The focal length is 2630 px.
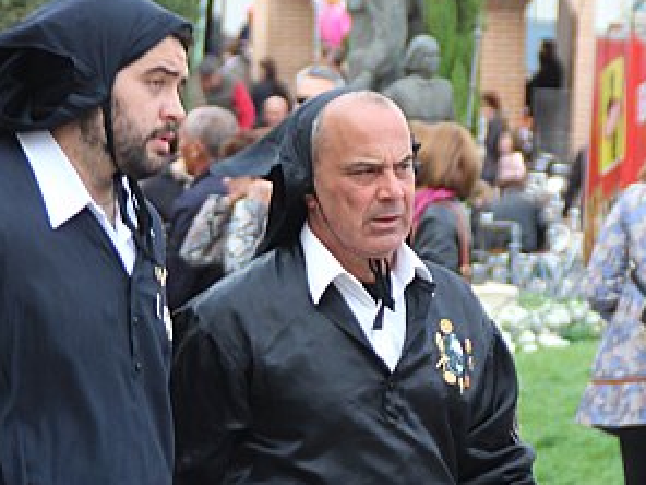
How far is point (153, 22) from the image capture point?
4.33m

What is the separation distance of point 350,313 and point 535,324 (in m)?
12.0

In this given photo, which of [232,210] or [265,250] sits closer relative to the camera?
[265,250]

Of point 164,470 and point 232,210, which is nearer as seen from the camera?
point 164,470

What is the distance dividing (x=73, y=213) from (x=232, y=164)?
1.15 metres

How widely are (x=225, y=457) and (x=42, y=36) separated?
3.08 feet

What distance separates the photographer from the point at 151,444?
429 cm

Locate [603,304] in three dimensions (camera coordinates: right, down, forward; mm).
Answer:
(915, 203, 8570)

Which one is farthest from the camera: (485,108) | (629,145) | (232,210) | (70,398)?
(485,108)

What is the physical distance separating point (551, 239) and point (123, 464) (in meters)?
19.0

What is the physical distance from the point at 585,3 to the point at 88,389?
1150 inches

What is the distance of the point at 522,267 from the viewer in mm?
19870

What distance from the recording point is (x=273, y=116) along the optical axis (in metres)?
14.1

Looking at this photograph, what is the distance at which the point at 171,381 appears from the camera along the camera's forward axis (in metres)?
4.80

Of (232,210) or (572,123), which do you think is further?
(572,123)

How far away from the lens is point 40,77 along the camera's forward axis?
4.30m

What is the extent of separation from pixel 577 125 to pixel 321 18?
3.61m

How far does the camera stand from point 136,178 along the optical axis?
4.40 metres

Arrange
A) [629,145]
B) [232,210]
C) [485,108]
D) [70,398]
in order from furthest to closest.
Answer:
[485,108] > [629,145] > [232,210] > [70,398]

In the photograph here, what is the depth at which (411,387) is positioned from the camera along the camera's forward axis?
478 cm

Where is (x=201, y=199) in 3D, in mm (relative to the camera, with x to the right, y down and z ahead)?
(-459, -161, 9975)

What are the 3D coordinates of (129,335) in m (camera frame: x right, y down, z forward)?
(-0.31, 0.15, 4.28)

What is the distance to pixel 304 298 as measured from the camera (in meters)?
4.80
